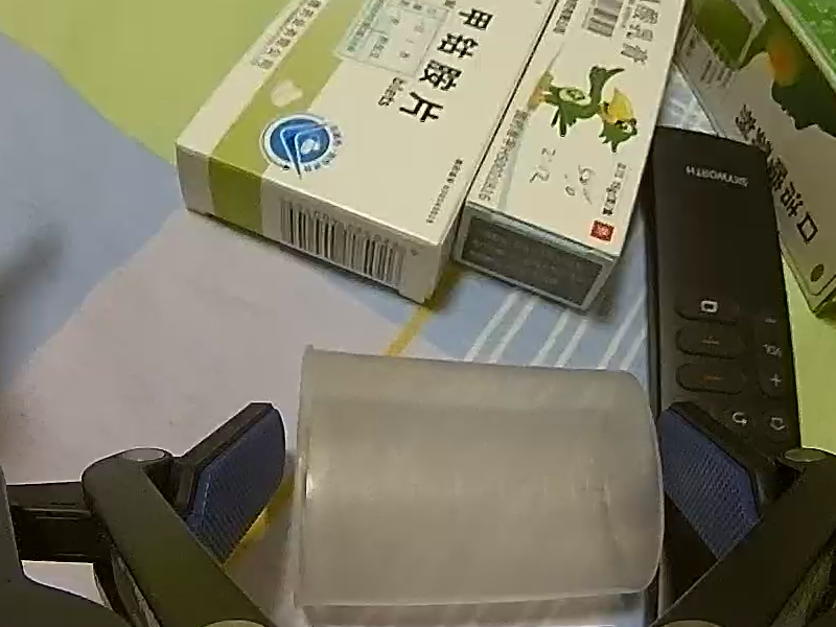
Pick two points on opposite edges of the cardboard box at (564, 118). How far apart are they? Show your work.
True size ~ 3.8 cm
Opposite edges: (513, 98), (647, 151)
Apparent size = sqrt((647 - 513)**2 + (151 - 98)**2) = 144 px
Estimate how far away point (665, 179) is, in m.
0.209
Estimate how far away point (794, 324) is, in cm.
20.8
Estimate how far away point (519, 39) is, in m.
0.222
